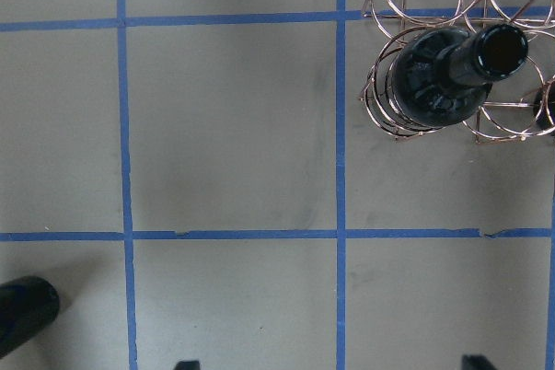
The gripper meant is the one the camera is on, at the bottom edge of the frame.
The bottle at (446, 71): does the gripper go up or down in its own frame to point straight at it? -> up
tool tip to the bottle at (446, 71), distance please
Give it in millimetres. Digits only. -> 197
